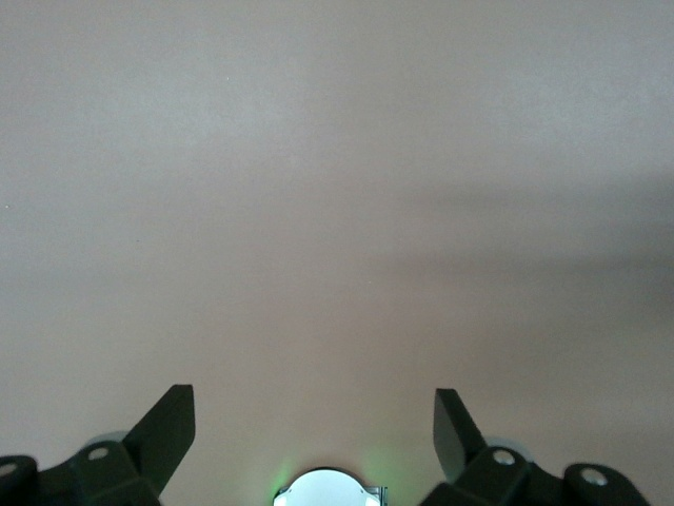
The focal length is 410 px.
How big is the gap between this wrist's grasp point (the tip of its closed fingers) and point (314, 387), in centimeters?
52.0

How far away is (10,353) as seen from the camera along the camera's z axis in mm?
659

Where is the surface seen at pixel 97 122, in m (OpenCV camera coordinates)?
(-0.341, -0.189, 0.568)

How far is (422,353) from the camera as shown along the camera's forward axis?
64.2 cm

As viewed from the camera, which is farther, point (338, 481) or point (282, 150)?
point (338, 481)

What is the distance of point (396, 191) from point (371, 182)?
0.038 metres

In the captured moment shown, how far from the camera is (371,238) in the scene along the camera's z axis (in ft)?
1.965

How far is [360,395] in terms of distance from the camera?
663 mm

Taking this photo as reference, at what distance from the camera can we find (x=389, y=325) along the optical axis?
24.87 inches

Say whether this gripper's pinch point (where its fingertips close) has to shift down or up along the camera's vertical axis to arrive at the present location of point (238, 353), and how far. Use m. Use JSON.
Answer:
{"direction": "down", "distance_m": 0.091}

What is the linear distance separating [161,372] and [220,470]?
20.7 cm

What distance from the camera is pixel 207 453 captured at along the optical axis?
699 mm

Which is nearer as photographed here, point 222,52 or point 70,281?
point 222,52

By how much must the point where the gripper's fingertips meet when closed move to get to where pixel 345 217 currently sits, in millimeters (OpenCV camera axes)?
(19, -120, 428)

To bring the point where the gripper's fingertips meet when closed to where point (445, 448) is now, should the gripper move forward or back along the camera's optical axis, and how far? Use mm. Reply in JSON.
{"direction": "back", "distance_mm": 29}

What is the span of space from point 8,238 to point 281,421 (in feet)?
1.665

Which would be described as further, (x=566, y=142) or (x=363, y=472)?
(x=363, y=472)

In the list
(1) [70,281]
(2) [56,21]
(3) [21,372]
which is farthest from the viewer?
(3) [21,372]

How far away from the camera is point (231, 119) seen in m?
0.563

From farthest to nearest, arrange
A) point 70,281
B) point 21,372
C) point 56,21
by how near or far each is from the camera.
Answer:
point 21,372, point 70,281, point 56,21

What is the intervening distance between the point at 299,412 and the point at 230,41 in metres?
0.565

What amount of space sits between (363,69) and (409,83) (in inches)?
2.51

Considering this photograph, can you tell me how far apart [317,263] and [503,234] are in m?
0.276

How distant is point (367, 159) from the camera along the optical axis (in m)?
0.572

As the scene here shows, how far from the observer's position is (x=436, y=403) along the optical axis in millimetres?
150

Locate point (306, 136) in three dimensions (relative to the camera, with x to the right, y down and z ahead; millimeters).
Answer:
(-46, -168, 566)

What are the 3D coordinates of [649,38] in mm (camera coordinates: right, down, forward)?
(400, -284, 526)
